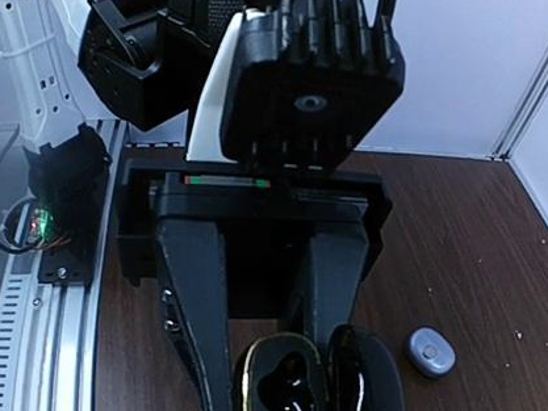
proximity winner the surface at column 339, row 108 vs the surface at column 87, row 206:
the surface at column 339, row 108
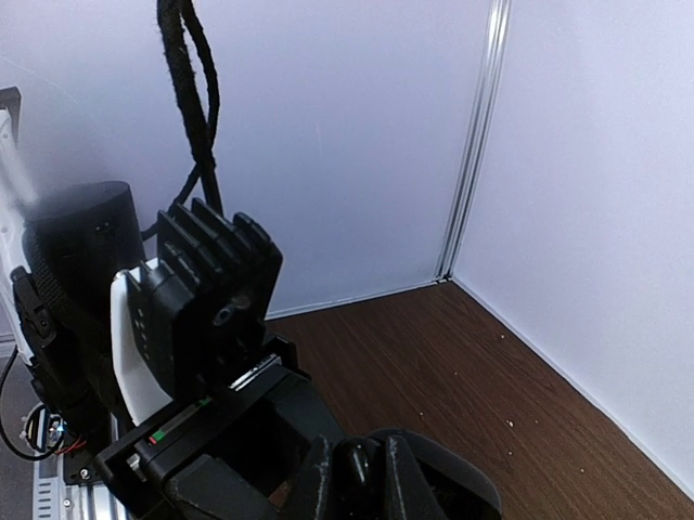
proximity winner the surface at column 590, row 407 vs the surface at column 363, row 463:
the surface at column 363, row 463
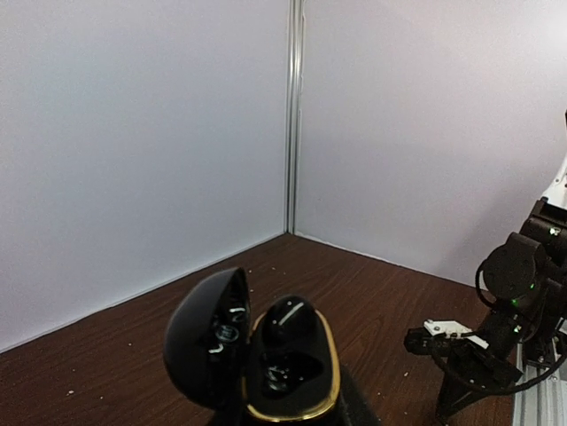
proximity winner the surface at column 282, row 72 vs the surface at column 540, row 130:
the surface at column 540, row 130
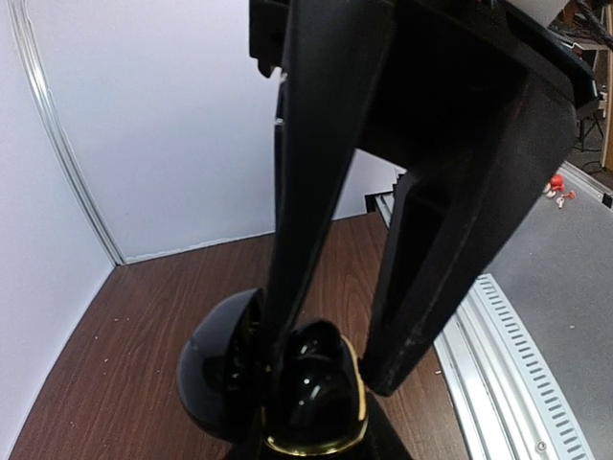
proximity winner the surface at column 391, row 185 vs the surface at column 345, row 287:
the surface at column 345, row 287
